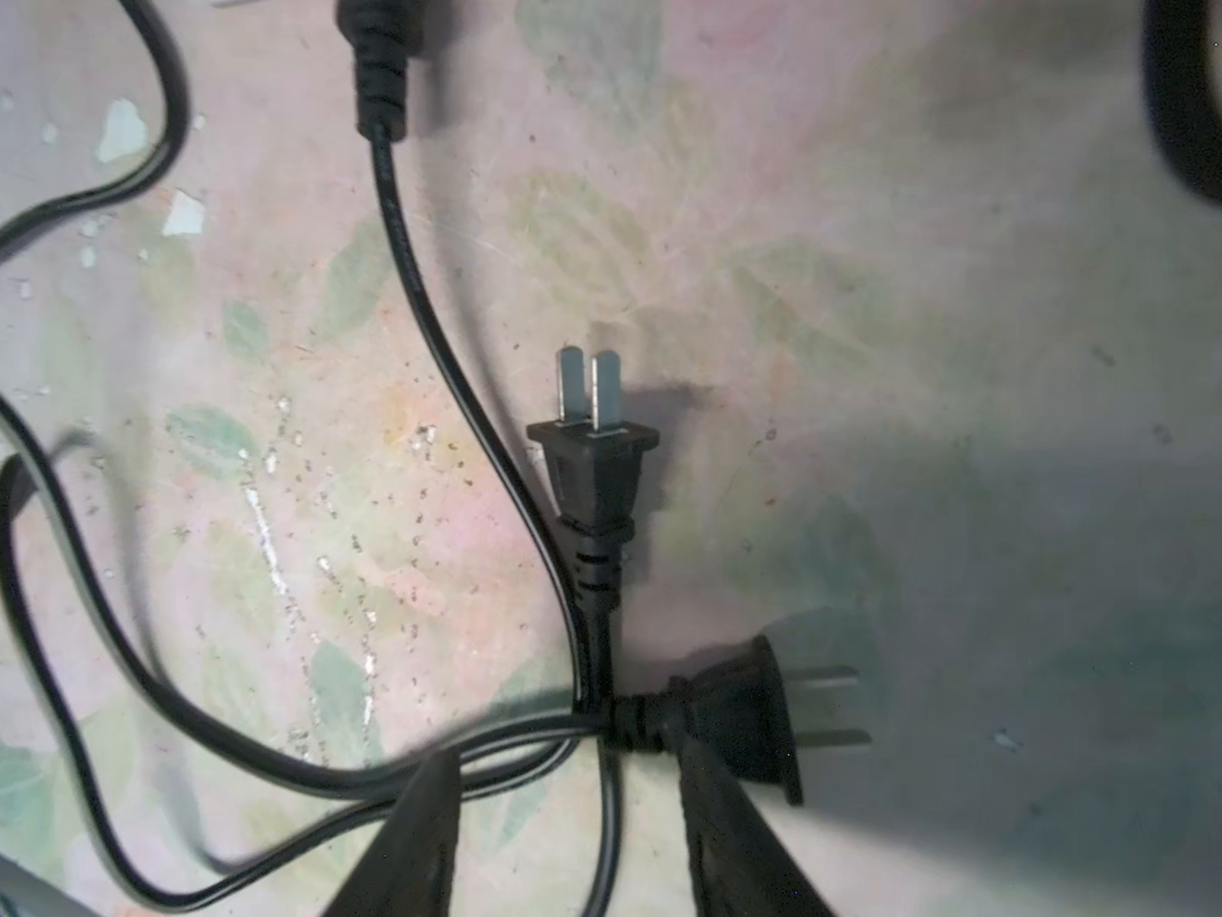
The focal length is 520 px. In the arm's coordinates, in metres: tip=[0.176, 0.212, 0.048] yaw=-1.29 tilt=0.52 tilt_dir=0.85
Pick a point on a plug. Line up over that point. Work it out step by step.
Plug: at (370, 36)
Where the gripper would land: (594, 695)
Offset right in the image: about -0.045 m
Offset up in the image: about 0.137 m
Image right, in the arm's axes = (cos(yaw), sin(yaw)) = (cos(-1.29), sin(-1.29)) = (0.277, -0.961)
Image up, in the arm's axes = (-sin(yaw), cos(yaw)) = (0.961, 0.277)
Move = offset right * image right + offset up * image up = -0.045 * (0.277, -0.961) + 0.137 * (0.961, 0.277) = (0.119, 0.081) m
Target = tip + move = (0.176, 0.212) + (0.119, 0.081) = (0.295, 0.293) m
Length of the move = sqrt(0.119^2 + 0.081^2) = 0.144 m
Lined up before moving (within 0.02 m)? 0.144 >= 0.02, so no
